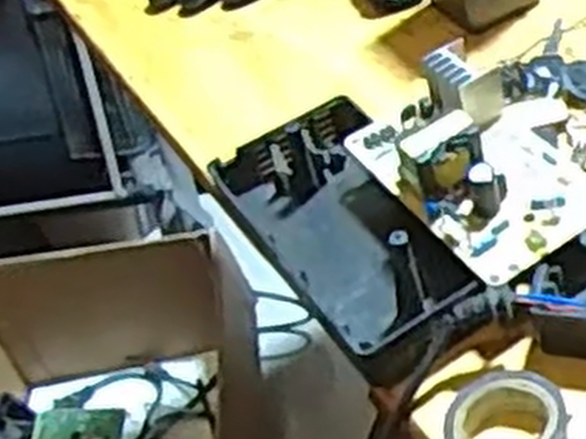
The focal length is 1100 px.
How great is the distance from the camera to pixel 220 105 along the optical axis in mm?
604

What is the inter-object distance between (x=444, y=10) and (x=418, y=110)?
0.428 ft

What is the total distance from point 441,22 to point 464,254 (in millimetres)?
221

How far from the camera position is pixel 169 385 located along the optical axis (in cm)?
113.9

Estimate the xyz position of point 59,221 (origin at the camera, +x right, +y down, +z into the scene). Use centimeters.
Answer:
(-25.7, -0.1, 135.4)

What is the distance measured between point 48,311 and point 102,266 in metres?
0.063

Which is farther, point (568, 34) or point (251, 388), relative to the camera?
point (251, 388)

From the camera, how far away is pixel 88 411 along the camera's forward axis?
1071mm

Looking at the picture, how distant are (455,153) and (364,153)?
2.43 inches

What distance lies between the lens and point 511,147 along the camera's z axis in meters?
0.492

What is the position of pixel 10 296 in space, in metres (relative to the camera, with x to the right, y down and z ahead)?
(-0.250, 0.067, 1.103)

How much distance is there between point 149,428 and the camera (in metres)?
1.086

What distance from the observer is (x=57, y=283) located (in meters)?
1.124

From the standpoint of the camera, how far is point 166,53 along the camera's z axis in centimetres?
65.9

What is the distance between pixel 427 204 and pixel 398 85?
13.1 cm

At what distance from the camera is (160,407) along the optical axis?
3.613 feet

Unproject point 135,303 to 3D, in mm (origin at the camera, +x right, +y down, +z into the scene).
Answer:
(-150, 82, 1173)

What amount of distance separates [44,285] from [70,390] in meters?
0.117

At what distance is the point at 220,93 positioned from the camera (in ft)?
2.016
